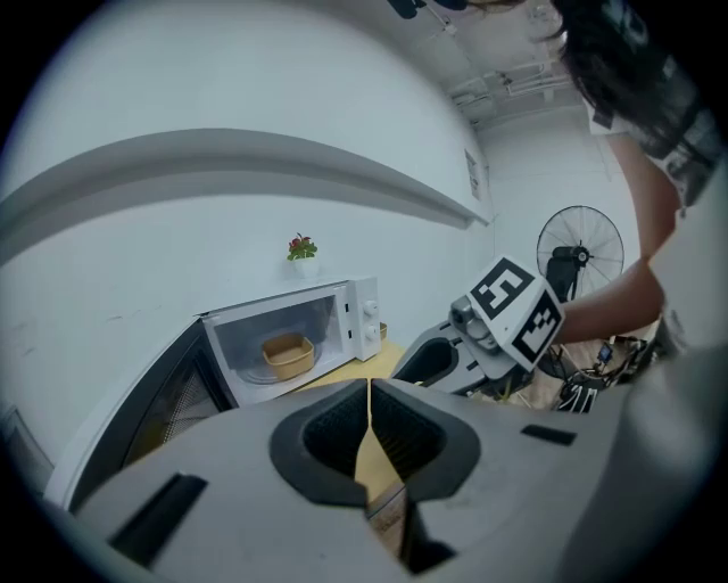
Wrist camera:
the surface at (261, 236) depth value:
568 mm
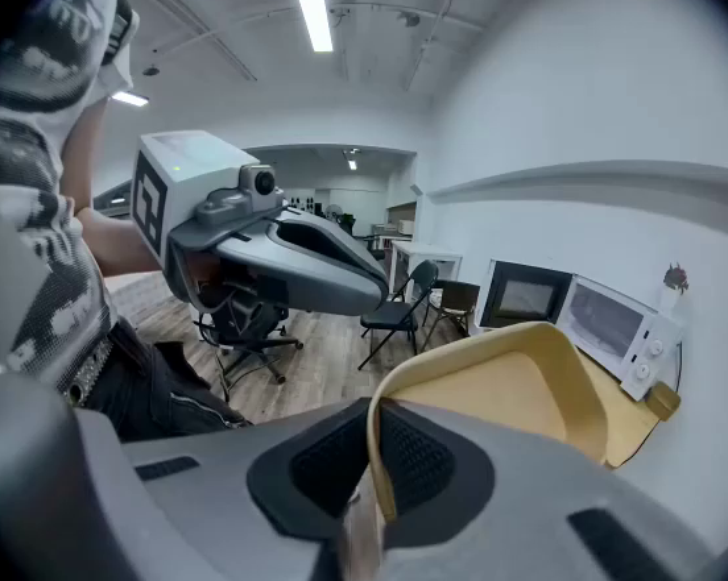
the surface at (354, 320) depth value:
2090 mm
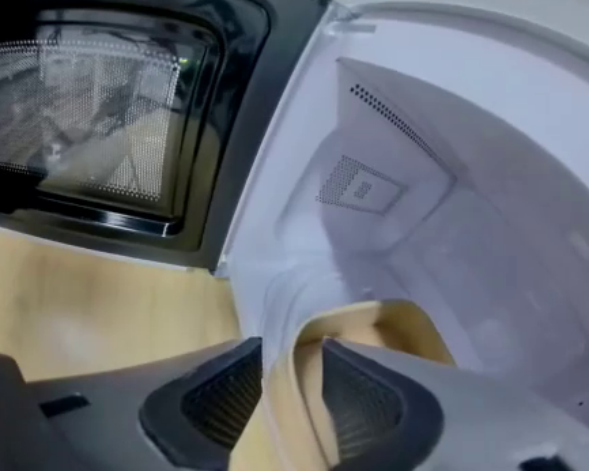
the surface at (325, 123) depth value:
120 mm
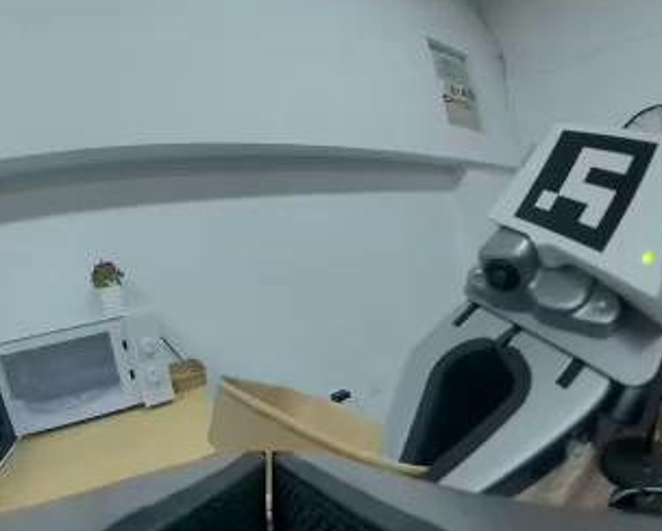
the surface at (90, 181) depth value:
910 mm
